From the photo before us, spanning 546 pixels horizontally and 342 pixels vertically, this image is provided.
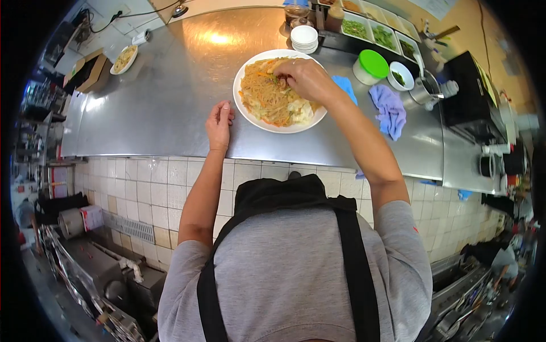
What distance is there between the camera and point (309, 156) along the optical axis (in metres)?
0.488

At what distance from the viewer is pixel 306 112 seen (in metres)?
0.402

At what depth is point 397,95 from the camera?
17.01 inches

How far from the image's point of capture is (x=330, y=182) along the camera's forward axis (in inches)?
50.73

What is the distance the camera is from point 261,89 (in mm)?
373

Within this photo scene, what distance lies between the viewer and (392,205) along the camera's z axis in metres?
0.235

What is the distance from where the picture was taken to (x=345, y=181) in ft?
4.219

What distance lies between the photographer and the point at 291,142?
0.473 meters

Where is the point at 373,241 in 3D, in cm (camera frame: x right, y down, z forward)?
(13.1, 8.5, 20.5)

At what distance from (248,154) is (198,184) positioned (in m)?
0.159

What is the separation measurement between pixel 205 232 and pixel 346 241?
26.6 centimetres

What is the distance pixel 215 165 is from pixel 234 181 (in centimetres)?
94.2

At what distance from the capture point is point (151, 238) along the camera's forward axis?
131.1 cm

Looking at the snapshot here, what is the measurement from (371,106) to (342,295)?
0.515 m

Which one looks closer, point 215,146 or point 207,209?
point 207,209

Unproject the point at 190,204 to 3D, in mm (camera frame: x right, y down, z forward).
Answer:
(-185, 51, 333)

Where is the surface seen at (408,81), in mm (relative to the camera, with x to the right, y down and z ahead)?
(461, -348, 412)

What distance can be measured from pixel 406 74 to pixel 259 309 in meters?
0.743

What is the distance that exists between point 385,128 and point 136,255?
7.483 ft
